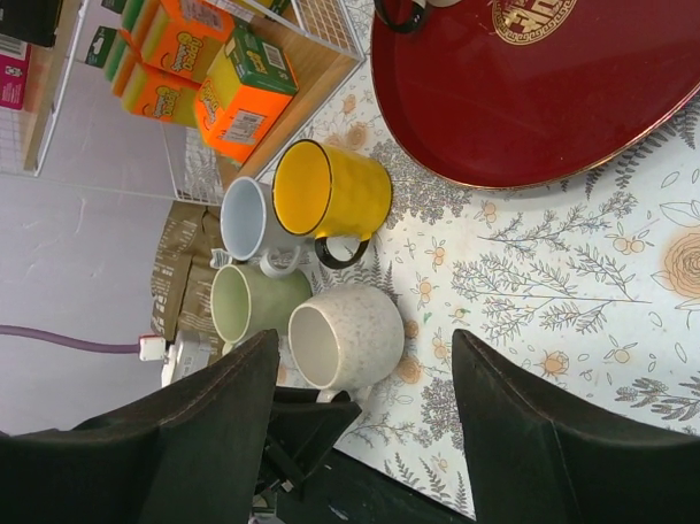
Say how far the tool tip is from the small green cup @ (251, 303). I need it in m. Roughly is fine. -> 0.34 m
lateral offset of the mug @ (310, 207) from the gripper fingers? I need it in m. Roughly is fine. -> left by 0.06 m
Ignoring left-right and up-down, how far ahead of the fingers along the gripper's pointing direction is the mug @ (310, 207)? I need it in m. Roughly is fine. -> 0.27 m
